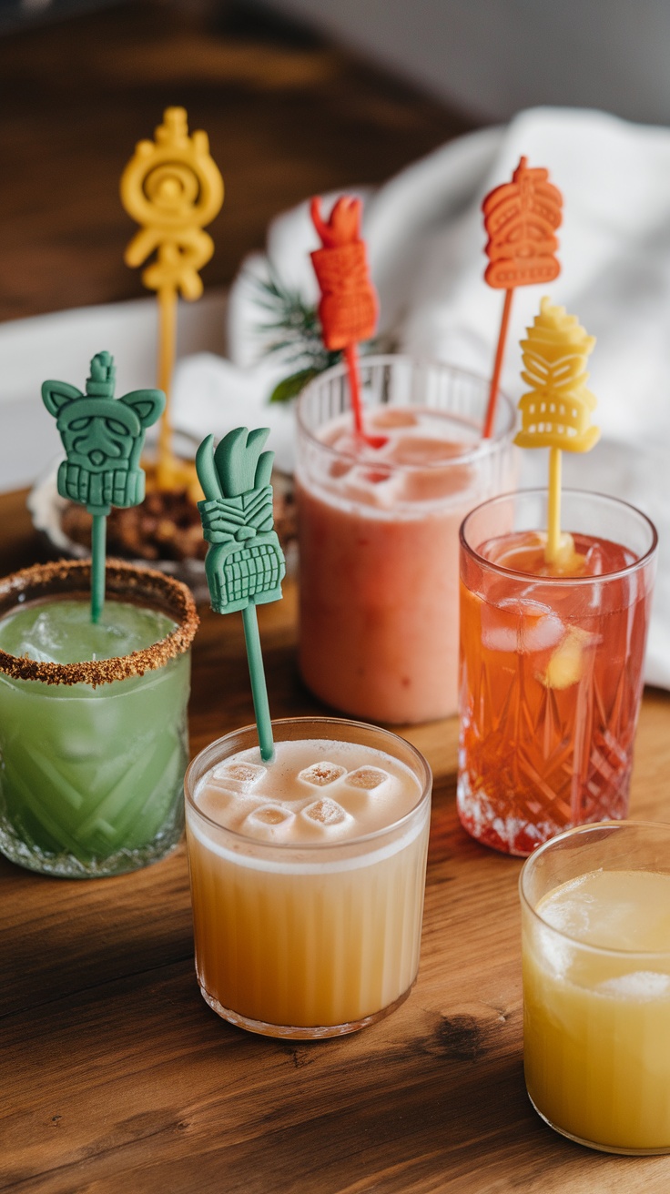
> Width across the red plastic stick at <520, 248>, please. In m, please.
0.024 metres
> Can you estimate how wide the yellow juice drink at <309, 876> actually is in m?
0.073 metres
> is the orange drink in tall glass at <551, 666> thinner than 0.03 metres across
No
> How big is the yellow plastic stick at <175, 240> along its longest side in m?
0.146 metres
